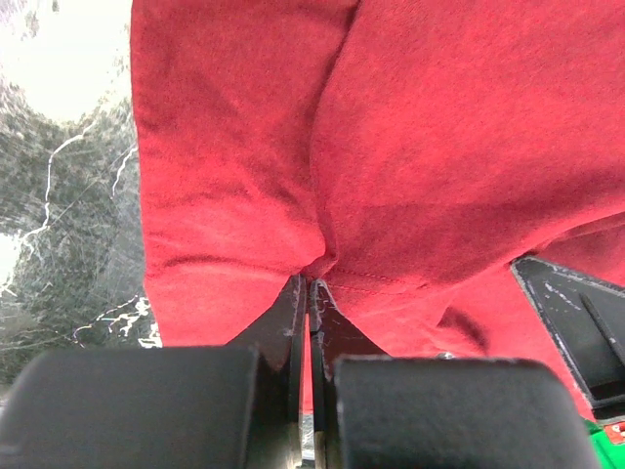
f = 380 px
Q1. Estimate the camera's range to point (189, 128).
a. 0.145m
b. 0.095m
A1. a

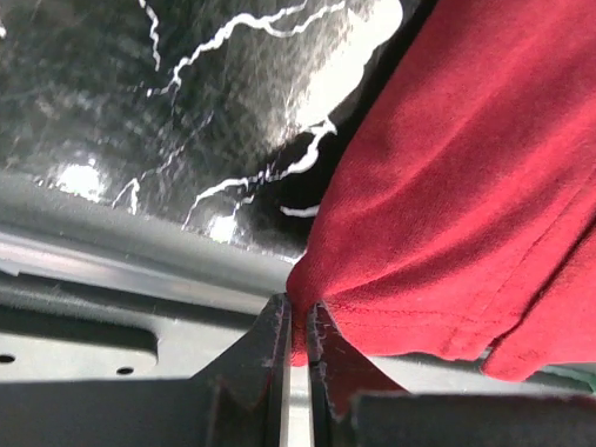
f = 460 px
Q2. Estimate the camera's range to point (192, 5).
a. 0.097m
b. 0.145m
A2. a

